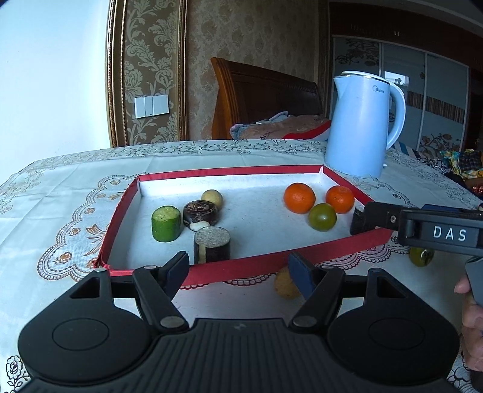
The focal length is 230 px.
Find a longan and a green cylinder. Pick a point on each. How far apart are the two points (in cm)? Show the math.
Longan: at (212, 198), depth ≈ 28.6 cm
Green cylinder: at (166, 224), depth ≈ 22.6 cm
Gap across the image ≈ 5.0 cm
Depth gap = 28.6 - 22.6 = 6.0 cm
Distance = sqrt(gap across the image^2 + depth gap^2) = sqrt(5.0^2 + 6.0^2) = 7.8 cm
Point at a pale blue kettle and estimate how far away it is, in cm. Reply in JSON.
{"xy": [359, 127], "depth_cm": 41.3}
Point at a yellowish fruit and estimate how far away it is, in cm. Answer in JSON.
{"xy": [284, 286], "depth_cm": 17.0}
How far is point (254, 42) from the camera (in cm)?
134.5
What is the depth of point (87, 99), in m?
0.660
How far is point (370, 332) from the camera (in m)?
0.049
